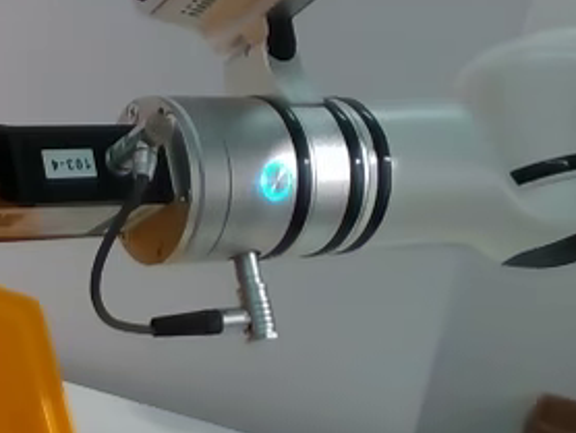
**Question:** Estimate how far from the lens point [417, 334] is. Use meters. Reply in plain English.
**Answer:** Roughly 0.853 meters from the viewpoint.

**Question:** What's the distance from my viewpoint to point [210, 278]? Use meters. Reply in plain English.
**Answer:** 0.861 meters from the camera.

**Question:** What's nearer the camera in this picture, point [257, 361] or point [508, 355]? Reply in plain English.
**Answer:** That's point [257, 361].

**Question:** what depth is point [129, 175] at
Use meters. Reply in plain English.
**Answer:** Point [129, 175] sits about 0.417 meters away.

